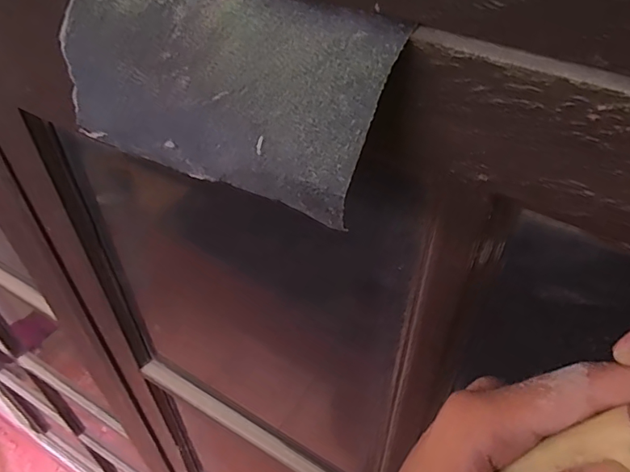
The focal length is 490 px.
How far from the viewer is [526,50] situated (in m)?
0.146

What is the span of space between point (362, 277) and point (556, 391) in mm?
136

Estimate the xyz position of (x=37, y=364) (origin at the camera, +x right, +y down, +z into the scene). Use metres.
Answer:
(-0.593, 0.277, 1.105)

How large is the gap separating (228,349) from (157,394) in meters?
0.104

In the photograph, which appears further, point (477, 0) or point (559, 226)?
point (559, 226)

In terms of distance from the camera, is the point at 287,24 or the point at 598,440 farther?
the point at 287,24

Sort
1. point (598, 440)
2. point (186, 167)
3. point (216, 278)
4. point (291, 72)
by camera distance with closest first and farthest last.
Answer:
1. point (598, 440)
2. point (291, 72)
3. point (186, 167)
4. point (216, 278)

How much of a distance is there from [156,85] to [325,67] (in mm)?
70

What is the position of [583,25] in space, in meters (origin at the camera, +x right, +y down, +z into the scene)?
(0.075, -0.059, 0.133)

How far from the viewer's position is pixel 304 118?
170 millimetres

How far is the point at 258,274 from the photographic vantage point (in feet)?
2.265

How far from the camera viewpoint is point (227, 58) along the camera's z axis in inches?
7.32

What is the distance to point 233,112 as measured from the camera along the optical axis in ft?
0.598

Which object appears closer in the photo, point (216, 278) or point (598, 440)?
point (598, 440)

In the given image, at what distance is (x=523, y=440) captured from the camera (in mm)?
154

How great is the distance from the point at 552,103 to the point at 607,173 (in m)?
0.029

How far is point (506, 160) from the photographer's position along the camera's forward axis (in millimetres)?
169

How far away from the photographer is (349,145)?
0.165 metres

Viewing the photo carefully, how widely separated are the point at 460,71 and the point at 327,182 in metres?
0.058

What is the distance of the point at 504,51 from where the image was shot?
0.494 ft

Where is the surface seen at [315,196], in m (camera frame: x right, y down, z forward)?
(0.000, -0.014, 0.173)

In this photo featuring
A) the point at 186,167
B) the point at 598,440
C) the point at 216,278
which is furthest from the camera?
the point at 216,278

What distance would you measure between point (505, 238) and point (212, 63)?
136 millimetres
